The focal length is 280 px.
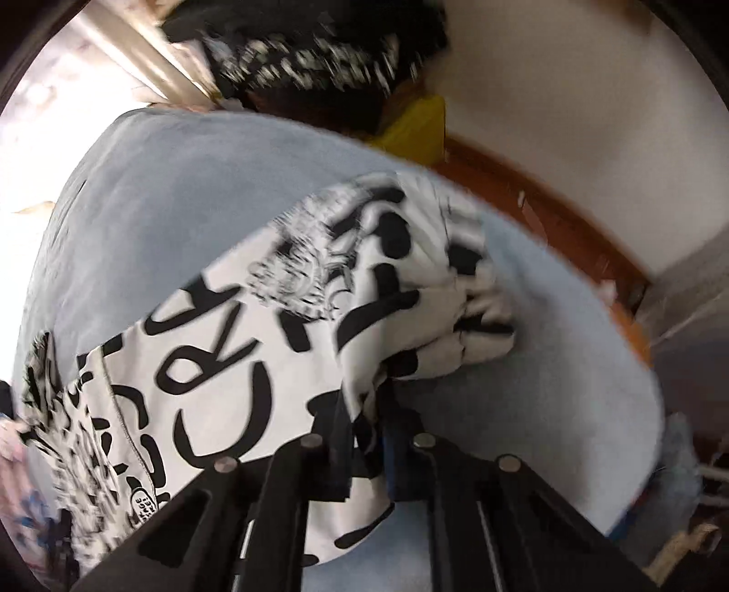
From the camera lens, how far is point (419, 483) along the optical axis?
6.8cm

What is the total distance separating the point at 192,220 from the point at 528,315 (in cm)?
27.4

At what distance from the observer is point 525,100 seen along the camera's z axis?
1.457 ft

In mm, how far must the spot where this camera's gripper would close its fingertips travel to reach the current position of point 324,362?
35

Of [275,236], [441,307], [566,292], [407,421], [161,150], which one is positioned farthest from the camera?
[161,150]

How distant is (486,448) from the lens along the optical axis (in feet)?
0.422

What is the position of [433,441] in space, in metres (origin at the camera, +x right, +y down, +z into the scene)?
(0.021, 0.040, 0.079)

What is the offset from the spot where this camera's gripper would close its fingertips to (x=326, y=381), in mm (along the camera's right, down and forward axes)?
(-23, 1, 20)

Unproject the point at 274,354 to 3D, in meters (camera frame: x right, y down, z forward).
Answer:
(-0.054, 0.024, 0.158)

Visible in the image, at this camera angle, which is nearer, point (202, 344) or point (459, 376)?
point (459, 376)

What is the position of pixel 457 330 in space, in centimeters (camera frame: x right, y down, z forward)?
(4.4, 0.8, 12.8)

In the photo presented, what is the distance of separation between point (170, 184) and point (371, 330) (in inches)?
11.69

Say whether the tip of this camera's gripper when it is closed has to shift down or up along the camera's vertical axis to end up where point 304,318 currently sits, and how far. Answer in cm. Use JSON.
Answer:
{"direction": "up", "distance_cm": 3.4}

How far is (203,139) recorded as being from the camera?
24.4 centimetres

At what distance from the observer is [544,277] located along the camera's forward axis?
0.150 meters

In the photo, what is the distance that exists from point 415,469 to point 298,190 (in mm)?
194

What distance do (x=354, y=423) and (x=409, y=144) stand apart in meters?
0.655

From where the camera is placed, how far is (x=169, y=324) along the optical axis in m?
0.181

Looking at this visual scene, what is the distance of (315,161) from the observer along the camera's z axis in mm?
204

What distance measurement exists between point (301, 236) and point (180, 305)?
0.114m

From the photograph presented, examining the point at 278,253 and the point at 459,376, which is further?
the point at 278,253

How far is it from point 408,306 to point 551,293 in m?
0.106

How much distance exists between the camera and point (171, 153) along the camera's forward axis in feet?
0.828

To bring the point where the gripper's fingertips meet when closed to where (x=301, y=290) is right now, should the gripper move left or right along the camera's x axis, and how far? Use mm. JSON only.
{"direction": "left", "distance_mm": 40}

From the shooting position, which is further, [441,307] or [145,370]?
[145,370]

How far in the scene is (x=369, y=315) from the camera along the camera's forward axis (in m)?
0.108

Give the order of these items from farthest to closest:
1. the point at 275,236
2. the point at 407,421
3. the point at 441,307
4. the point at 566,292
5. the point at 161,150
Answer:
the point at 161,150 > the point at 275,236 > the point at 566,292 > the point at 441,307 > the point at 407,421
